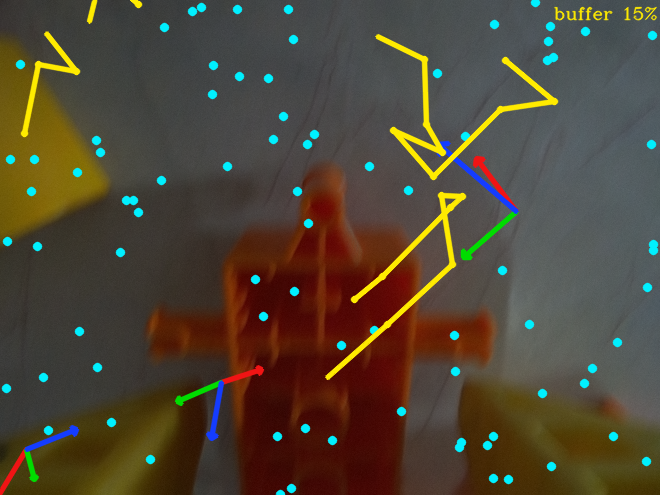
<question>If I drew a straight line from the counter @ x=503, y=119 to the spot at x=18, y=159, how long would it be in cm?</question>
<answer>about 8.9cm</answer>
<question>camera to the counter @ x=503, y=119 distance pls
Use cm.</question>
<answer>about 8.1cm</answer>
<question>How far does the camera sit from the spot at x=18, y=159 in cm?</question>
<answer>about 7.1cm</answer>
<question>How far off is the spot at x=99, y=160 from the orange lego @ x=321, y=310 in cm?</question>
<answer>about 5.5cm</answer>
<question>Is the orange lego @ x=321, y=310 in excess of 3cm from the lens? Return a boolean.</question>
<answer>true</answer>
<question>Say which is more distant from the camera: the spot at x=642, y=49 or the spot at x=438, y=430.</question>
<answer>the spot at x=438, y=430</answer>
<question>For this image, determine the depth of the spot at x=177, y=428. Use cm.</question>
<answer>about 7.8cm</answer>
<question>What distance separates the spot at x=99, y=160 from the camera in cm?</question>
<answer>about 8.3cm</answer>
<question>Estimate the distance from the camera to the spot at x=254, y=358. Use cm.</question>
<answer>about 8.0cm</answer>
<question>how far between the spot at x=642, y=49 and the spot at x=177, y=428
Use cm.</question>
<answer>about 11.2cm</answer>
